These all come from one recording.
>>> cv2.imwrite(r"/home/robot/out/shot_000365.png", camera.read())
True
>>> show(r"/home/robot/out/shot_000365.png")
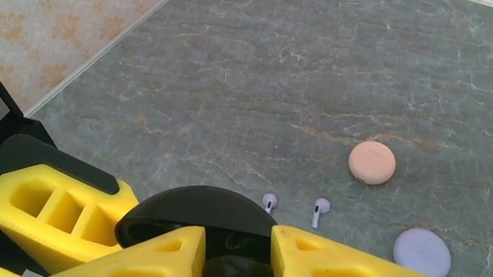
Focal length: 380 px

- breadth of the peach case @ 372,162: 1.9 inches
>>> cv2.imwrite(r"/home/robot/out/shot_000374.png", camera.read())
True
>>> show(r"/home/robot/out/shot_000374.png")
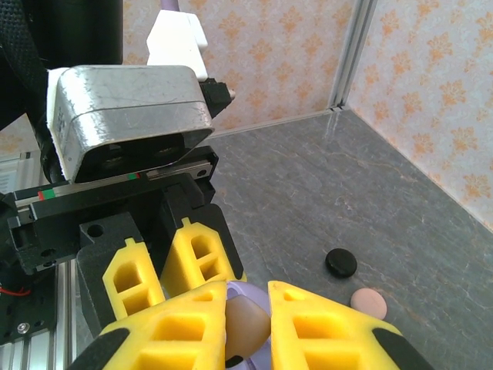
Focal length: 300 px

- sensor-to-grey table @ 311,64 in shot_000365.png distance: 21.3 inches
